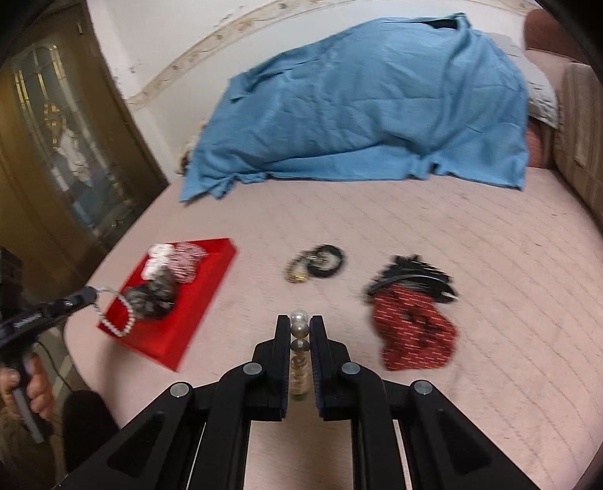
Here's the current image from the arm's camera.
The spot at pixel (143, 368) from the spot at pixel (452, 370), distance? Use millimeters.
403
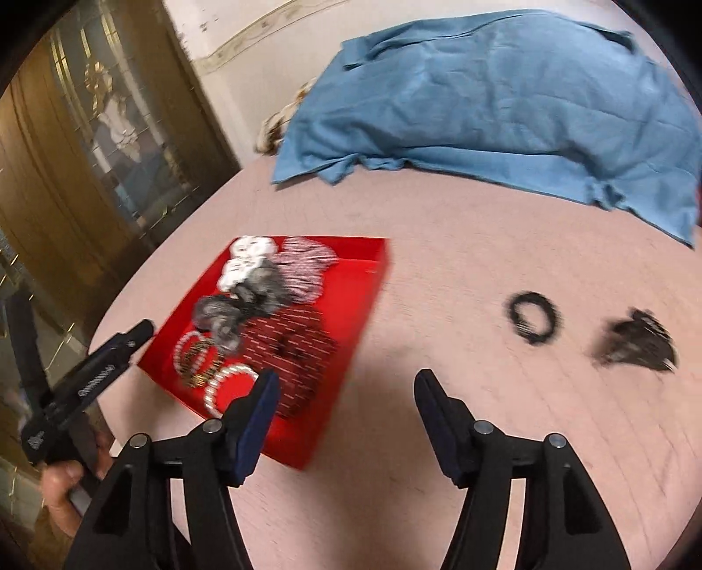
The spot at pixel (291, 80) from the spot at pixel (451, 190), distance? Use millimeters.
818
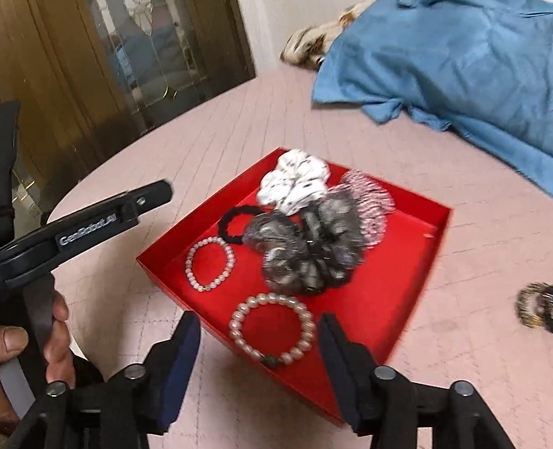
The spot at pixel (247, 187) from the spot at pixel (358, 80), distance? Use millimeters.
383
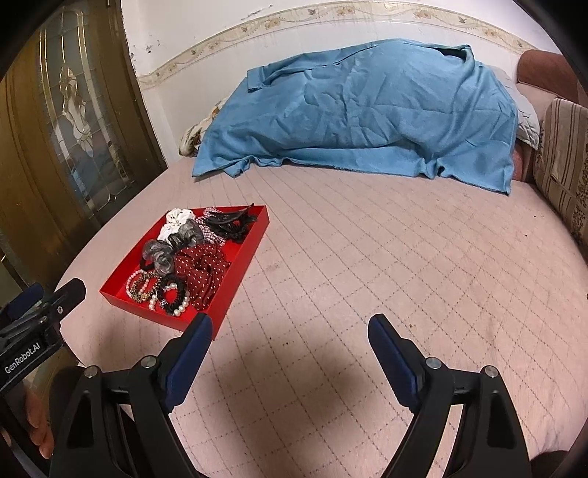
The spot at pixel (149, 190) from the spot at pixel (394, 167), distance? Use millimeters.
803
